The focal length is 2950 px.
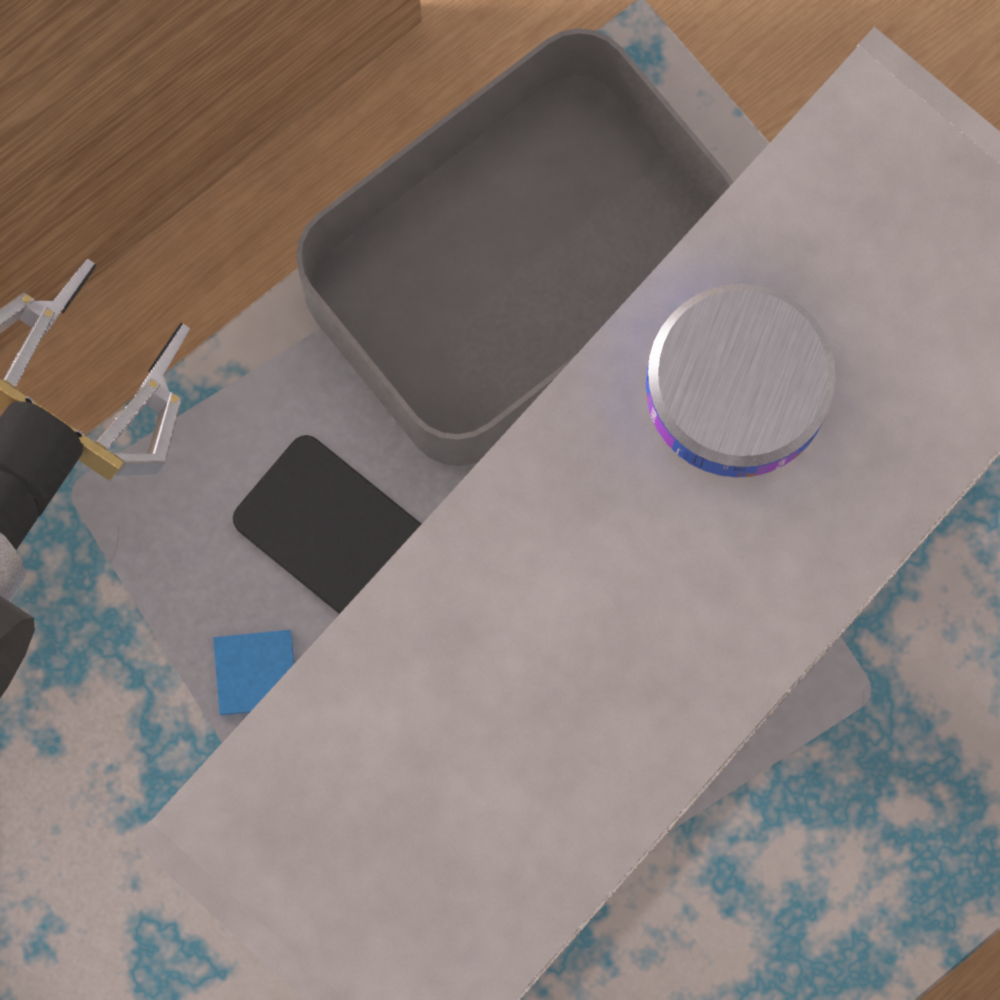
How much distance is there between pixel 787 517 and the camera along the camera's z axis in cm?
135.8

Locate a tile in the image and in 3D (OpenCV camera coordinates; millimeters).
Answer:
(250,667), at (-157, 106, 1861)

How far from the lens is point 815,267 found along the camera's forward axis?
4.527 ft

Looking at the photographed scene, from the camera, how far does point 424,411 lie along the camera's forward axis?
6.220 ft

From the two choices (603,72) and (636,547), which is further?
(603,72)

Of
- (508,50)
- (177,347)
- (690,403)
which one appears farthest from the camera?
(508,50)

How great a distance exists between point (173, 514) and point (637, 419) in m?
0.59

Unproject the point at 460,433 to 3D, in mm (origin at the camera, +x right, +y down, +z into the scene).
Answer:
(-25, -43, 1893)

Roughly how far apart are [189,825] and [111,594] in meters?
0.56

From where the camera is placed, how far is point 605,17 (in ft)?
8.63

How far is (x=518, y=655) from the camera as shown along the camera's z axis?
134.7 cm

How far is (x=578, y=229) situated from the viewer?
1918mm

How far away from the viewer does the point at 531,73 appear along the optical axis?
1887 mm

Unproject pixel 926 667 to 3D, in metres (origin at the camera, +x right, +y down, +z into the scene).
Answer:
(0.271, 0.106, 1.871)

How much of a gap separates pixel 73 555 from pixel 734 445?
0.67m

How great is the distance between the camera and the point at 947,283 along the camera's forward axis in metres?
1.38

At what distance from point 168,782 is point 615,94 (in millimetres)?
533
